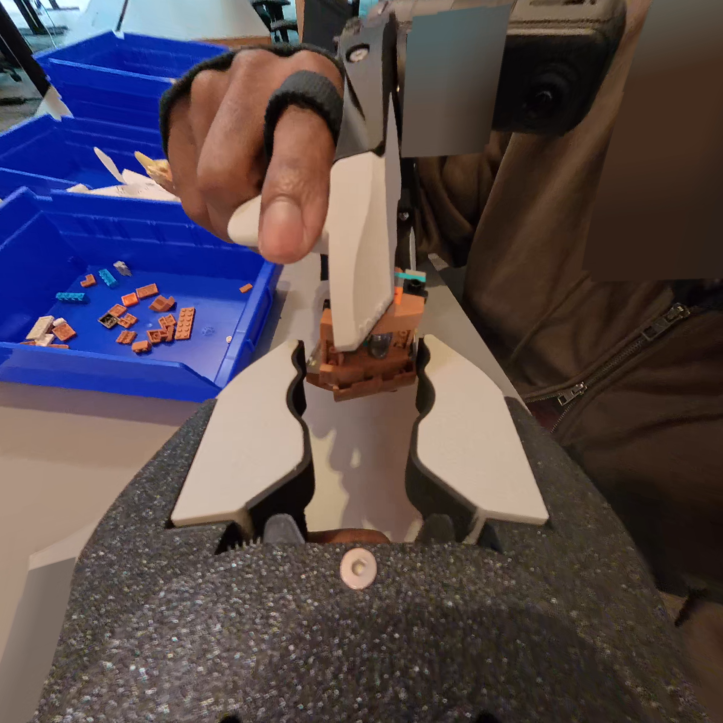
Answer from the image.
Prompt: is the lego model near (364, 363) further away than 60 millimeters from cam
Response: Yes.

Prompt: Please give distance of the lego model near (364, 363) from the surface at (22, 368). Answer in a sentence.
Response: The straight-line distance between the lego model near (364, 363) and the surface at (22, 368) is 35.6 centimeters.

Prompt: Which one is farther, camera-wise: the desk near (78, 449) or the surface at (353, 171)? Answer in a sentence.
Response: Of the pair the desk near (78, 449) and the surface at (353, 171), the one farther out is the desk near (78, 449).

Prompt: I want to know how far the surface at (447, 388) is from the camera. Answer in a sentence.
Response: The camera is separated from the surface at (447, 388) by 9.5 centimeters.

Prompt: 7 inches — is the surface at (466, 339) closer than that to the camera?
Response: No.

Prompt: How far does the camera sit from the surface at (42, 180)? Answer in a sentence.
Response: The surface at (42, 180) is at a depth of 49.8 centimeters.

